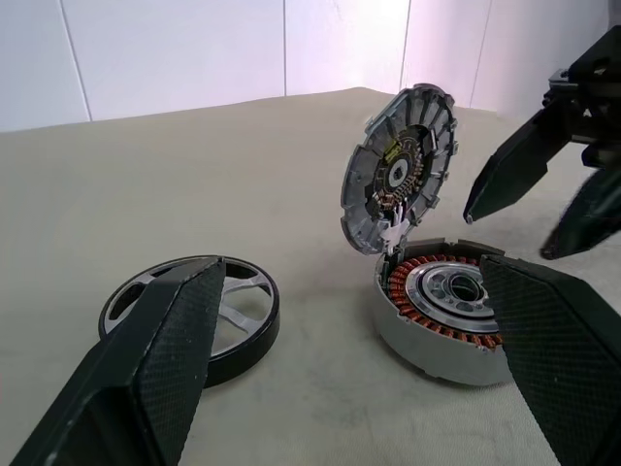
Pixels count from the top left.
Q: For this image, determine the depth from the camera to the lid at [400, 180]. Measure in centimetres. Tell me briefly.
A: Roughly 19.8 centimetres.
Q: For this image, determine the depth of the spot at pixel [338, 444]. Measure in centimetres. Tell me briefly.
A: Roughly 15.7 centimetres.
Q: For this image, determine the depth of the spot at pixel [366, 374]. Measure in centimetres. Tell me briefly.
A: Roughly 18.9 centimetres.
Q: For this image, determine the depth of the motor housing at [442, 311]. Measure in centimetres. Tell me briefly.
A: Roughly 19.2 centimetres.
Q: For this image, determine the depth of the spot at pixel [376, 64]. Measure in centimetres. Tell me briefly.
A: Roughly 90.5 centimetres.
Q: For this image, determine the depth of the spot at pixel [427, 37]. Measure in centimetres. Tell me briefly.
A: Roughly 94.0 centimetres.
